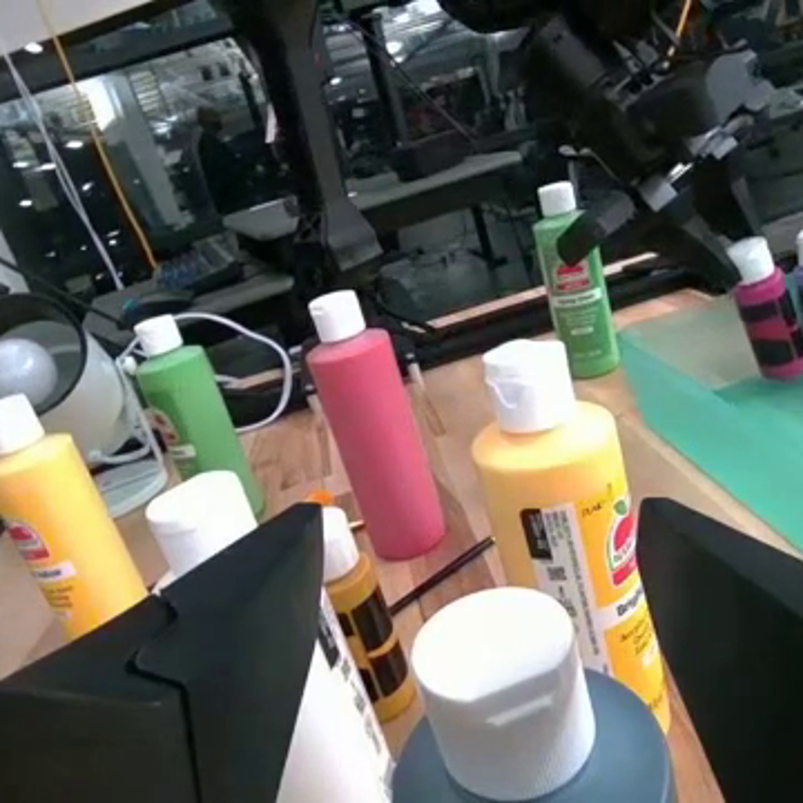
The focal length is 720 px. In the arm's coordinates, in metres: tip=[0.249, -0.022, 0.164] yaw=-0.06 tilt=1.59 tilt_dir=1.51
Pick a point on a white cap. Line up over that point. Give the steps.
White cap: at (496, 665)
Spot straight below the gripper: (537, 664)
Error right in the picture ≈ -0.006 m
Error up in the picture ≈ 0.002 m
Picture right, in the arm's axes = (cos(yaw), sin(yaw)) = (cos(-0.06), sin(-0.06)) = (0.998, -0.060)
Picture up, in the arm's axes = (-sin(yaw), cos(yaw)) = (0.060, 0.998)
Move = error right · picture right + error up · picture up = -0.006 · (0.998, -0.060) + 0.002 · (0.060, 0.998) = (-0.006, 0.002) m
Target = tip + move = (0.249, -0.022) + (-0.006, 0.002) = (0.243, -0.020) m
Length of the move = √((-0.006)² + 0.002²) = 0.006 m
Already lined up (within 0.02 m)? 0.006 < 0.02, so yes
